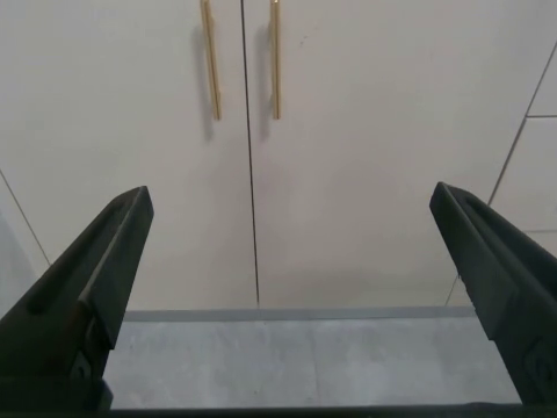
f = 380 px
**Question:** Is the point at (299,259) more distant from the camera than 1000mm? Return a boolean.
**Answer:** False

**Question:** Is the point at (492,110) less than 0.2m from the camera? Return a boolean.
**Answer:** False

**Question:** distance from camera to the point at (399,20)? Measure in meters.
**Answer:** Approx. 0.470m

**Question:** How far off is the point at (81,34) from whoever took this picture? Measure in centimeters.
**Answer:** Approx. 46.8cm

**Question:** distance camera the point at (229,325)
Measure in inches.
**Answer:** Approx. 36.0in

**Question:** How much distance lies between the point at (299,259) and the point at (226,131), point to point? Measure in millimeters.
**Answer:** Approx. 294mm

